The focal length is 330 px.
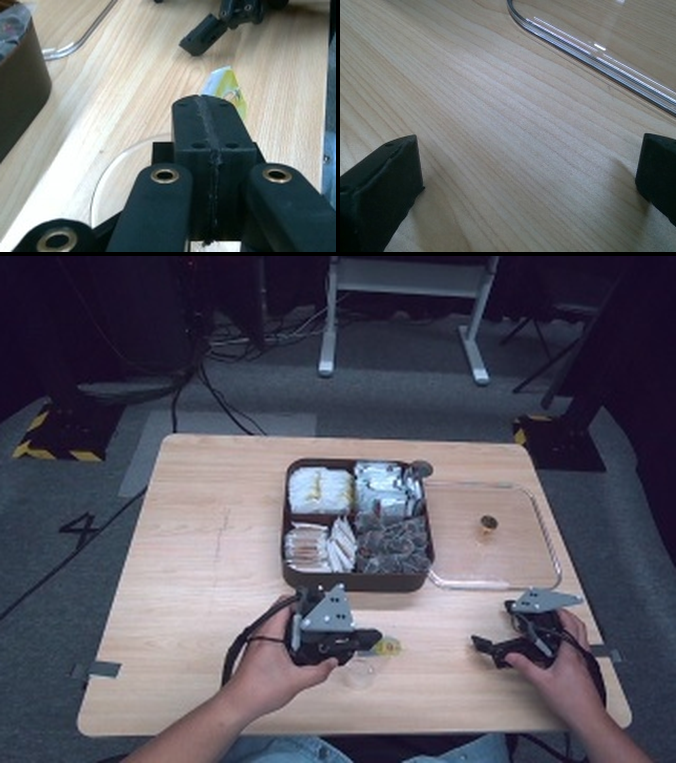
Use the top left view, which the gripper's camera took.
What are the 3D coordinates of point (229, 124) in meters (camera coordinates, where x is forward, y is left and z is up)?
(0.109, -0.020, 0.000)

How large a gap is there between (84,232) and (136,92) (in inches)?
8.97

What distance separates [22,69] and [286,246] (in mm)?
216

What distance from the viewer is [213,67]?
307 mm

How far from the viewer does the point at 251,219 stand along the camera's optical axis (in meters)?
0.08

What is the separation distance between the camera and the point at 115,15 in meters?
0.35

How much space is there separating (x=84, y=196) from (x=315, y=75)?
0.759 feet

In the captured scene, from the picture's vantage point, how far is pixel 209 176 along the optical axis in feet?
0.29

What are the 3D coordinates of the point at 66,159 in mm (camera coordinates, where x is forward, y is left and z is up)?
(241, 73, -24)

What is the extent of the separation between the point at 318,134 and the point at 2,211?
239 millimetres

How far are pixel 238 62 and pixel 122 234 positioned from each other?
276 mm

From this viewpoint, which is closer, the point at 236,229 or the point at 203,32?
the point at 236,229

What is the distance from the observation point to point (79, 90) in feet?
0.93

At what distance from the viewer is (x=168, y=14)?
1.168ft

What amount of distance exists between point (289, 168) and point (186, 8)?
0.31 metres

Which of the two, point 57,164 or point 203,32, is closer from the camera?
point 57,164

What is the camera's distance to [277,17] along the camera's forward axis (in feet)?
1.18

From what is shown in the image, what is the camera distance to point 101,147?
24.9cm

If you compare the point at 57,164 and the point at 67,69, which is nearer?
the point at 57,164

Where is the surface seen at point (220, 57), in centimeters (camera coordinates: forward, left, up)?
(31.6, -5.0, 6.5)

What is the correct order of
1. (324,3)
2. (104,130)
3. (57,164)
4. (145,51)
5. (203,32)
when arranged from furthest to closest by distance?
(324,3) > (145,51) > (203,32) > (104,130) > (57,164)

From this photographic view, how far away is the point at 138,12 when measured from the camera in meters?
0.35

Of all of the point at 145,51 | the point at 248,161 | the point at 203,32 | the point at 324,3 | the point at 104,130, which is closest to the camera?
the point at 248,161
